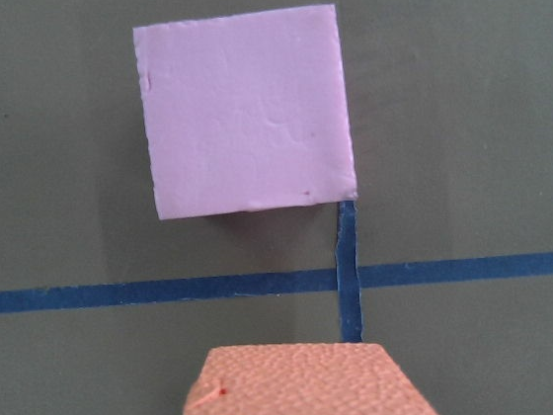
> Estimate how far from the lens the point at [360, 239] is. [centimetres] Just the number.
20.0
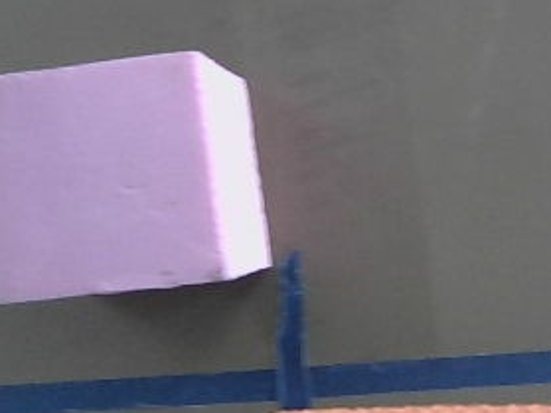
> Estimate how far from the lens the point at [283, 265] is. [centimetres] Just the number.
29.3
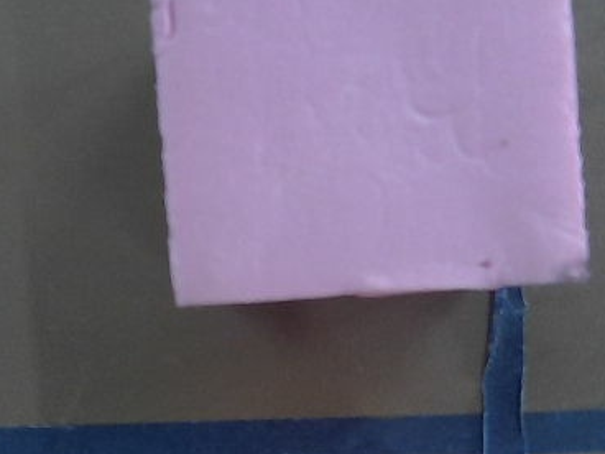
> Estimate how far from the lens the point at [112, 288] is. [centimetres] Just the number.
16.9
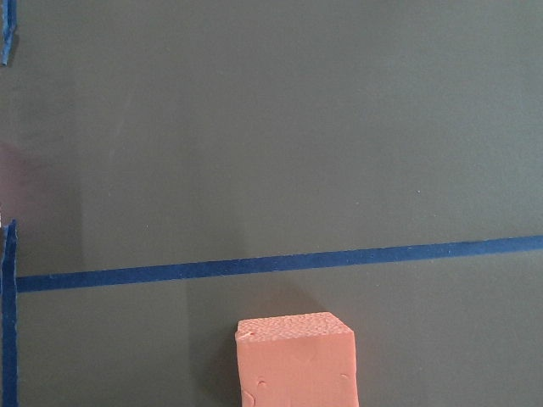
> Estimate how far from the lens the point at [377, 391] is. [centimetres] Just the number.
25.0
